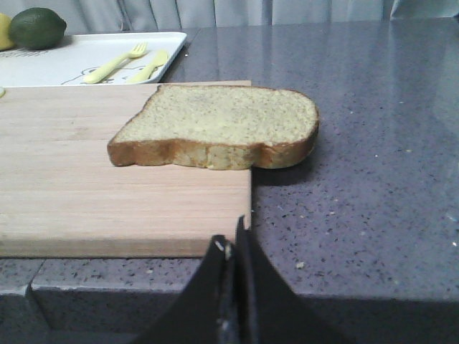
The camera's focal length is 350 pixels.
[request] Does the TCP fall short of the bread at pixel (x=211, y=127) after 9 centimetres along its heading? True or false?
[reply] True
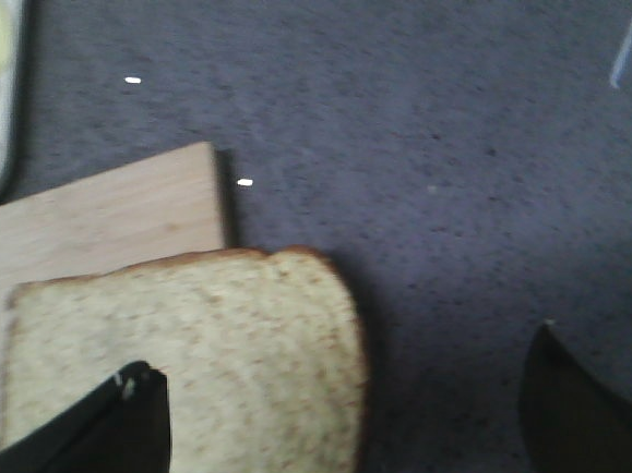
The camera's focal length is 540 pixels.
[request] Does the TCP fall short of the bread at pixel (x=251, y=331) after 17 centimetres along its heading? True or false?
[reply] False
